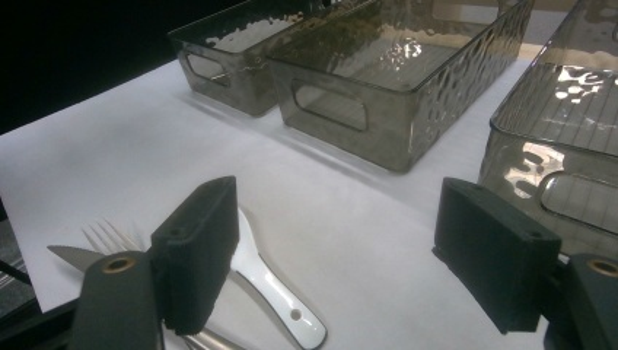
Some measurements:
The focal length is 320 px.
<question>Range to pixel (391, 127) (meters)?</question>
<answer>0.235</answer>
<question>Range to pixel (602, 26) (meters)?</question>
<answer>0.308</answer>
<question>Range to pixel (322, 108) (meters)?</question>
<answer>0.293</answer>
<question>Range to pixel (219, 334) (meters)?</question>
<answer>0.189</answer>
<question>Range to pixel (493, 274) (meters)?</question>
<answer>0.077</answer>
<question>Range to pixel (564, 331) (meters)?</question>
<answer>0.062</answer>
